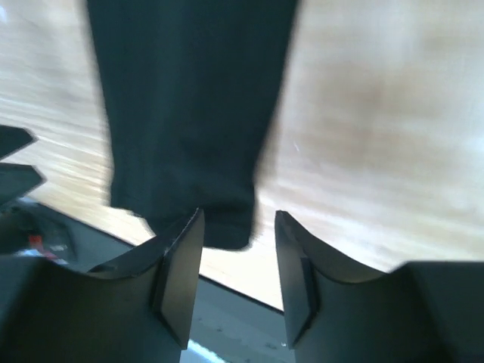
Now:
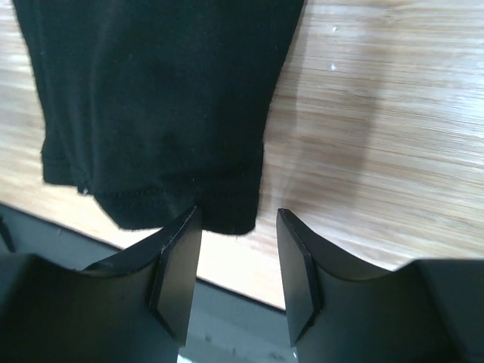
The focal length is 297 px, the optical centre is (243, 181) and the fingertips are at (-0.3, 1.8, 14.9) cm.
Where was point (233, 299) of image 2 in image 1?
[238, 299]
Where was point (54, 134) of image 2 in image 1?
[120, 175]
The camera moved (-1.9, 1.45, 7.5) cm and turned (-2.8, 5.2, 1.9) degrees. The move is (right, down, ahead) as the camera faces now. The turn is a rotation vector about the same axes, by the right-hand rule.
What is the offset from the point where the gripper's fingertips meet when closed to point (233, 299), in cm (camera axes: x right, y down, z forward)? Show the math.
Same point in image 1: (238, 299)
Lens distortion: small
With the camera's turn undone = (238, 299) rotated by (2.8, -5.2, -1.9) degrees = (215, 284)
Parallax in x = 215 − 233 = -18 px
Pixels from centre = 215 − 243 = -28 px
Depth = (focal length × move right − pixels from centre × move ahead) ÷ parallax = (297 × (-1.9) − (-28) × 7.5) ÷ (-18) = (-564.3 − (-210)) ÷ (-18) = -354.3 ÷ (-18) = 19.7 cm
Right of the camera = (x − centre x) × depth ÷ focal length = (233 − 243) × 19.7 ÷ 297 = -0.7 cm
Down from the camera = (y − centre y) × depth ÷ focal length = (299 − 181) × 19.7 ÷ 297 = 7.8 cm
Offset = (right, down, depth) − fingertips = (-0.7, 7.8, 19.7) − (-0.3, 1.8, 14.9) = (-0.4, 6.0, 4.8) cm
Between the fingers? no
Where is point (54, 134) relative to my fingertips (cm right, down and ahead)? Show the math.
Same point in image 1: (120, 175)
Lens distortion: small
With the camera's turn undone = (120, 175) rotated by (2.8, -5.2, -1.9) degrees = (86, 165)
Parallax in x = 86 − 54 = 32 px
Pixels from centre = 86 − 243 = -157 px
Depth = (focal length × move right − pixels from centre × move ahead) ÷ parallax = (297 × (-1.9) − (-157) × 7.5) ÷ 32 = (-564.3 − (-1177.5)) ÷ 32 = 613.2 ÷ 32 = 19.2 cm
Right of the camera = (x − centre x) × depth ÷ focal length = (54 − 243) × 19.2 ÷ 297 = -12.2 cm
Down from the camera = (y − centre y) × depth ÷ focal length = (134 − 181) × 19.2 ÷ 297 = -3.0 cm
Offset = (right, down, depth) − fingertips = (-12.2, -3.0, 19.2) − (-0.3, 1.8, 14.9) = (-11.9, -4.8, 4.3) cm
Between the fingers? no
